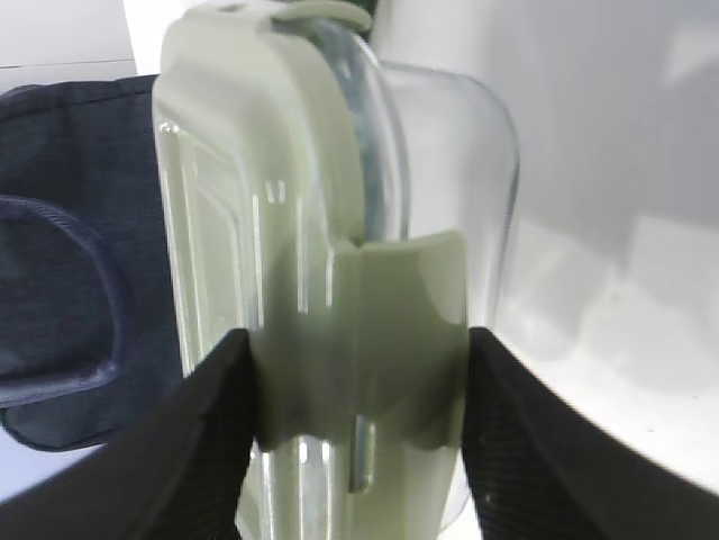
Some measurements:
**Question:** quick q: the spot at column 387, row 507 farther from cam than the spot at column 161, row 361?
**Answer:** No

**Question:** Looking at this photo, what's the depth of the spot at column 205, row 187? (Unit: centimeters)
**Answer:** That's 13 cm.

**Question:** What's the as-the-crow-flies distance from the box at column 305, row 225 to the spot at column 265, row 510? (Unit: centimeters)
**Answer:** Somewhere around 7 cm.

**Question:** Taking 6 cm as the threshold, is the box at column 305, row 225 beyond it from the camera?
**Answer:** Yes

